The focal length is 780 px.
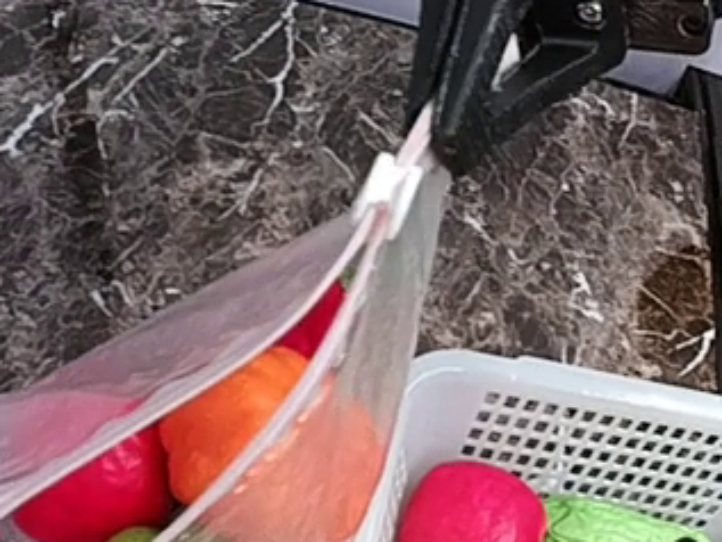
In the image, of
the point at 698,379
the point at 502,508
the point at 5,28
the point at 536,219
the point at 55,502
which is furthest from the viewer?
the point at 5,28

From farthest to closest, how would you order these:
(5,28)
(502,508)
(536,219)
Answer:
(5,28)
(536,219)
(502,508)

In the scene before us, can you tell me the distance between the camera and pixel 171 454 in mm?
268

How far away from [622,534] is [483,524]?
3.54 inches

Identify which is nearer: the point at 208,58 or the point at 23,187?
the point at 23,187

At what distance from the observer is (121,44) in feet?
2.15

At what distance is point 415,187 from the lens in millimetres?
160

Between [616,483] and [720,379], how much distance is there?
0.17 meters

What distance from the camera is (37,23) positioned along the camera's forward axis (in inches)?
25.98

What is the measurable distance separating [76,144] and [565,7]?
471 millimetres

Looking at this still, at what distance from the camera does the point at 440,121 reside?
164mm

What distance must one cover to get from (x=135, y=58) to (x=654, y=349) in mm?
484

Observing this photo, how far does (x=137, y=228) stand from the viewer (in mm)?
531

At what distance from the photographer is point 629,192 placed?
0.62 metres

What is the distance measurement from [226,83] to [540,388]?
395mm

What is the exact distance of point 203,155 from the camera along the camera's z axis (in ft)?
1.91

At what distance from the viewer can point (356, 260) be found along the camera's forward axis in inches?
6.11

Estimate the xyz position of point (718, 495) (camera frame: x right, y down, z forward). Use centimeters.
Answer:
(20.3, 13.0, 40.3)

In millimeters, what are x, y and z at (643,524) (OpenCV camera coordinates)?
(152, 138, 390)

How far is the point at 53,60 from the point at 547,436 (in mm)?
512

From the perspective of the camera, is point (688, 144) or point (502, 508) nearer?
point (502, 508)

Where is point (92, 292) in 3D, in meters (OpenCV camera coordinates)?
(-0.176, 0.016, 0.494)
